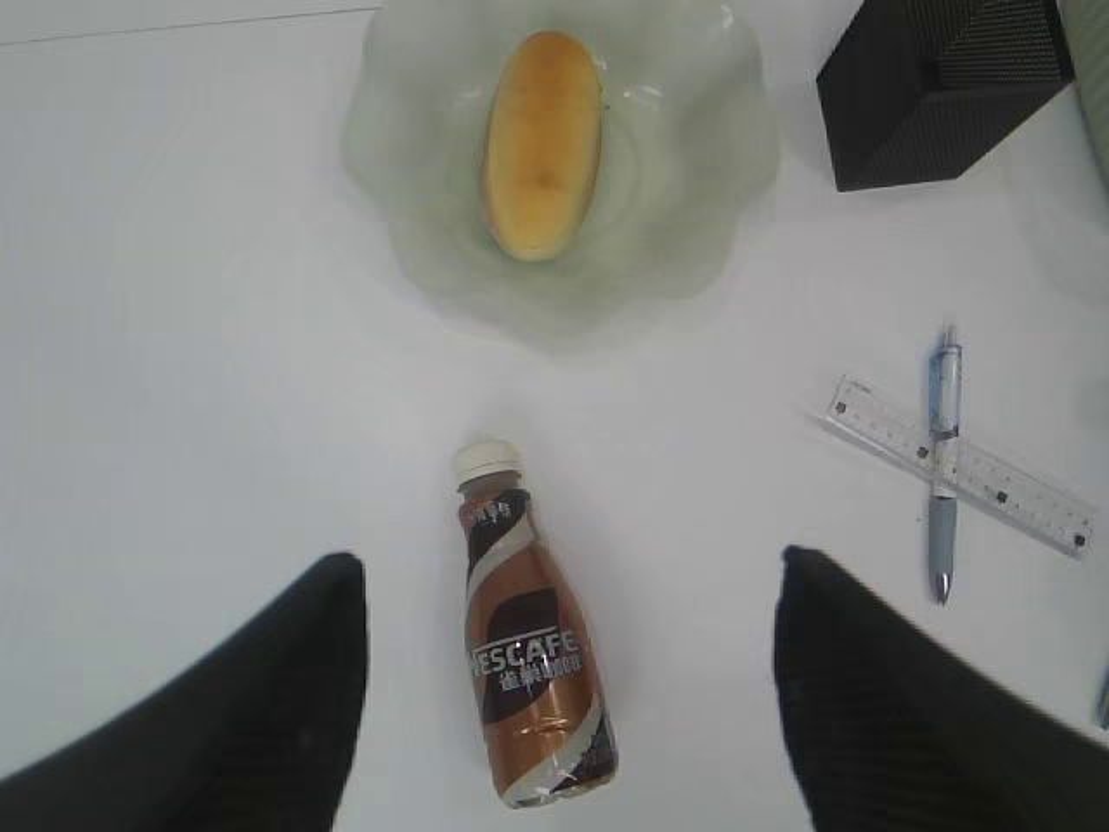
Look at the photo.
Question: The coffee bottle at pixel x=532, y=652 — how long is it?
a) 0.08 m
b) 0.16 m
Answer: b)

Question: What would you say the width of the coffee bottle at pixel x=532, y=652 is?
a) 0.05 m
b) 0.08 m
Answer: a)

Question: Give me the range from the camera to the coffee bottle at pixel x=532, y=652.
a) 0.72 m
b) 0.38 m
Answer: b)

